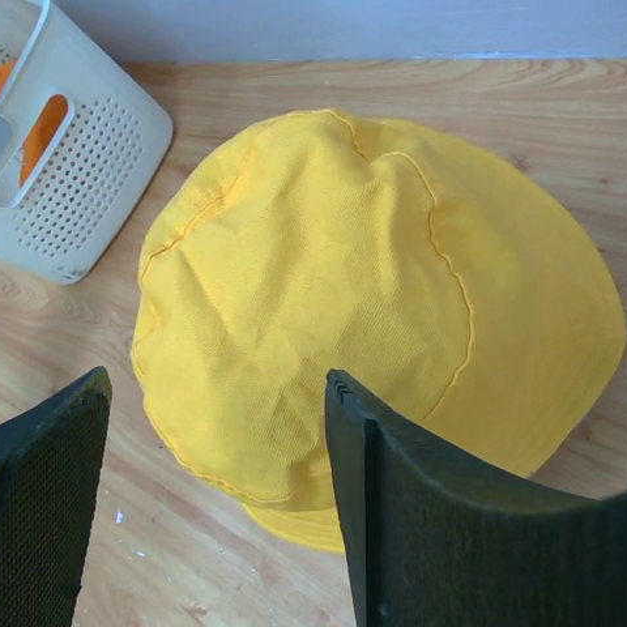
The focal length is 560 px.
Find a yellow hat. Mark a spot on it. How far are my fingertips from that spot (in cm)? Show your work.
Where the fingertips would meet: at (219, 384), depth: about 14.9 cm
Yellow hat: at (372, 288), depth: about 17.8 cm
Forward = object depth - fingertip depth = 17.8 - 14.9 = 2.9 cm
Right of the fingertips: about 4.8 cm
Down from the fingertips: about -2.7 cm
Straight-line distance = sqrt(forward^2 + right^2 + down^2) = sqrt(2.9^2 + 4.8^2 + (-2.7)^2) = 6.2 cm
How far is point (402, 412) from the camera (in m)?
0.178
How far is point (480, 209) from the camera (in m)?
0.200
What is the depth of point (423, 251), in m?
0.184
